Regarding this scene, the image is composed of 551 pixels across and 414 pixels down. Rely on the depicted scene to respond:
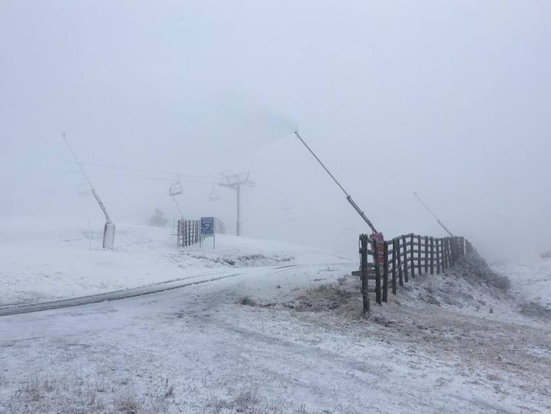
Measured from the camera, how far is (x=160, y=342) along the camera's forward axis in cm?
671

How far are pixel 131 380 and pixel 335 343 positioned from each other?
148 inches

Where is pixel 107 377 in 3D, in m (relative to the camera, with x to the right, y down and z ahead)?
(-1.97, 2.00, 4.84)

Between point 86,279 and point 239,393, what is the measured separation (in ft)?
42.3

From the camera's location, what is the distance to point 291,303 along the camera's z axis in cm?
1142

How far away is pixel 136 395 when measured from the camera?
4.32 metres

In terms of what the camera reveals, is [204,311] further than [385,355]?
Yes

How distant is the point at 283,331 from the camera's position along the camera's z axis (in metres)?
8.09

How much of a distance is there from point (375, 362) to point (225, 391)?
267 cm

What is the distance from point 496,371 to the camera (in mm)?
6317

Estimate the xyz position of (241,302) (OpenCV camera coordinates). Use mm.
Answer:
(-951, 2654, 11536)

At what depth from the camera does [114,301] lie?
37.7 ft

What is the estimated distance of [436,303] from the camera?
14.1m

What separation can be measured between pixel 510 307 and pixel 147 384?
16.1 m

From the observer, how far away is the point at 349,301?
11064 millimetres

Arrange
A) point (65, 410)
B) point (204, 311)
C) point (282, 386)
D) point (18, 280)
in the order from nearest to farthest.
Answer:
1. point (65, 410)
2. point (282, 386)
3. point (204, 311)
4. point (18, 280)

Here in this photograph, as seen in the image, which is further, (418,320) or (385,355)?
(418,320)

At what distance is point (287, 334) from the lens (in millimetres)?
7814

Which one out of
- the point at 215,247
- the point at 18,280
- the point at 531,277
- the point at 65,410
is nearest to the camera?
the point at 65,410

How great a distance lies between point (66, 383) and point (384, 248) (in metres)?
9.21

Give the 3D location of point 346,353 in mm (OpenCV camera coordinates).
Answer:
(1151, 2367, 6738)

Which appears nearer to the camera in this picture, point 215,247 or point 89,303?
point 89,303

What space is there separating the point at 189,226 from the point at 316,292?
67.6 ft
